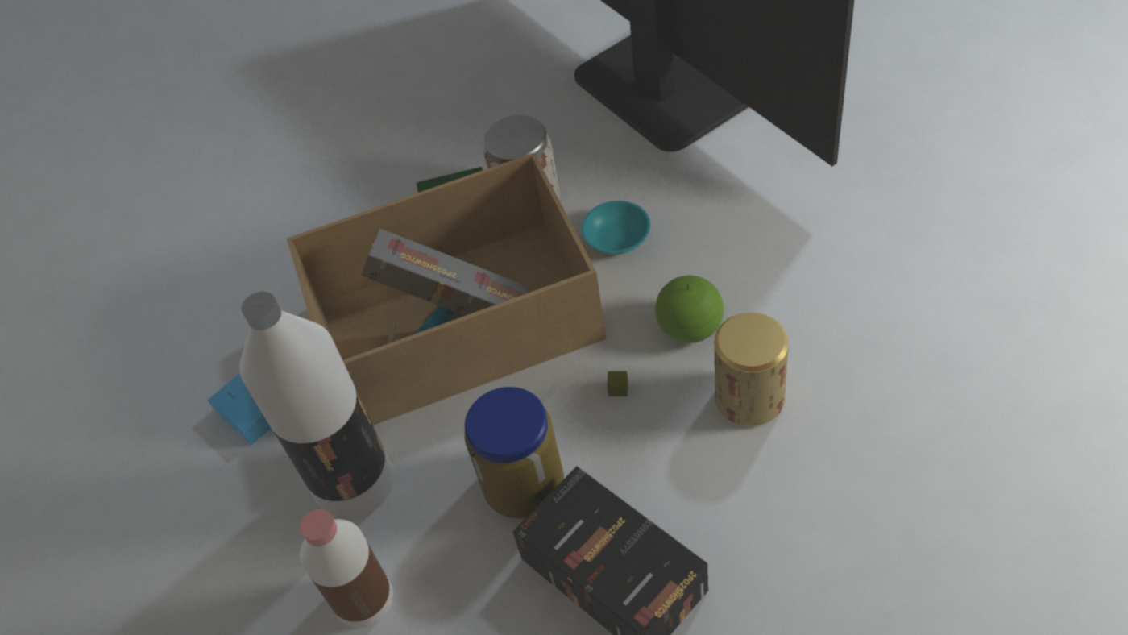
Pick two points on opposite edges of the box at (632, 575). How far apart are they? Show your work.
Physical size ≈ 17.4 cm
Edges: (541, 501), (684, 618)
Apparent size = sqrt((684 - 541)^2 + (618 - 501)^2) = 185 px
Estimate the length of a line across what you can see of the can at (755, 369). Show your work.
Physical size ≈ 7.1 cm
Edges: (715, 369), (786, 369)
Apparent size = 786 - 715 = 71 px
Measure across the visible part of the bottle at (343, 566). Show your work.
Physical size ≈ 5.8 cm
Edges: (316, 585), (370, 549)
Apparent size = sqrt((370 - 316)^2 + (585 - 549)^2) = 65 px
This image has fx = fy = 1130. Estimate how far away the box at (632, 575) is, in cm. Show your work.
Distance from the camera = focal length * physical size / apparent size = 1130 * 17.4 / 185 = 106.3 cm
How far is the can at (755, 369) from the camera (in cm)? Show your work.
Distance from the camera = focal length * physical size / apparent size = 1130 * 7.1 / 71 = 113.0 cm
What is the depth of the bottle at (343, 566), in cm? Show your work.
Distance from the camera = focal length * physical size / apparent size = 1130 * 5.8 / 65 = 100.8 cm
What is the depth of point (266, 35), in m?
1.706
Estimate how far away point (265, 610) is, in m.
1.132
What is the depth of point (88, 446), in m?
1.280
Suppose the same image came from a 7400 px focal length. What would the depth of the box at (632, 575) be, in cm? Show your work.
Distance from the camera = focal length * physical size / apparent size = 7400 * 17.4 / 185 = 696.0 cm
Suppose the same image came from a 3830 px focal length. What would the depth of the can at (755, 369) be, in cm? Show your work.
Distance from the camera = focal length * physical size / apparent size = 3830 * 7.1 / 71 = 383.0 cm
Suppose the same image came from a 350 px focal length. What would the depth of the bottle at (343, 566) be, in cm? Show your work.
Distance from the camera = focal length * physical size / apparent size = 350 * 5.8 / 65 = 31.2 cm
